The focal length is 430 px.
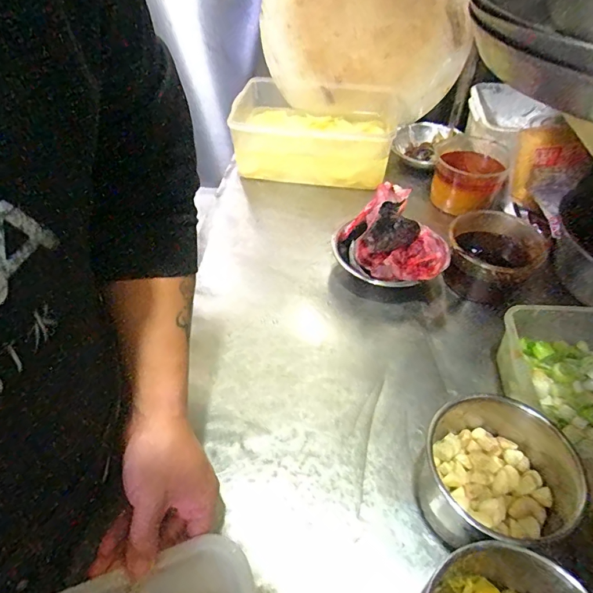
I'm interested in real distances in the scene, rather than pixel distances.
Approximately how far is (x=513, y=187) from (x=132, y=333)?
666 millimetres

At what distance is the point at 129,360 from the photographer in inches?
14.50

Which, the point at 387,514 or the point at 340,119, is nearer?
the point at 387,514

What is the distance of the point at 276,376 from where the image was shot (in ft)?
1.813

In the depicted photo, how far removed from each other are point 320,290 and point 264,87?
54.2 cm

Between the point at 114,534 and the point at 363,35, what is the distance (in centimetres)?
88.2

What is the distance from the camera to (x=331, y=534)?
1.408ft

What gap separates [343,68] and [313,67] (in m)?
0.069

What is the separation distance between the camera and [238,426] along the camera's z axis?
1.643ft

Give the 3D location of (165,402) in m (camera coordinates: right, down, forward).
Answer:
(-0.114, 0.093, 0.373)

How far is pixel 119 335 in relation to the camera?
365 millimetres

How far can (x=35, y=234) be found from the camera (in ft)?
0.694

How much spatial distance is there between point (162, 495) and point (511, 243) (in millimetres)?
599

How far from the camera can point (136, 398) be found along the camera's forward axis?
1.212 feet

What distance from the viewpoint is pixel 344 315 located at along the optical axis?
63.6 cm

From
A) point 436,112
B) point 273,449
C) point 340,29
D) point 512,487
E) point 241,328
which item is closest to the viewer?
point 512,487

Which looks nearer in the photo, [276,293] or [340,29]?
[276,293]

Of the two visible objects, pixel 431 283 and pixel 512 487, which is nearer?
pixel 512 487

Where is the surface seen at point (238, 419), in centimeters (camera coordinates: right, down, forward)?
(-6.9, 14.6, 50.8)

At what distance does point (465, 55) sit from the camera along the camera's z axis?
0.889 metres

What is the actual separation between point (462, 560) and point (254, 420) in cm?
25.1

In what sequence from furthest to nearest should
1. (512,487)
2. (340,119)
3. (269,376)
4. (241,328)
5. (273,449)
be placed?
(340,119) → (241,328) → (269,376) → (273,449) → (512,487)

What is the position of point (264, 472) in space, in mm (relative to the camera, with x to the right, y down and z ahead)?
(-35, 191, 467)
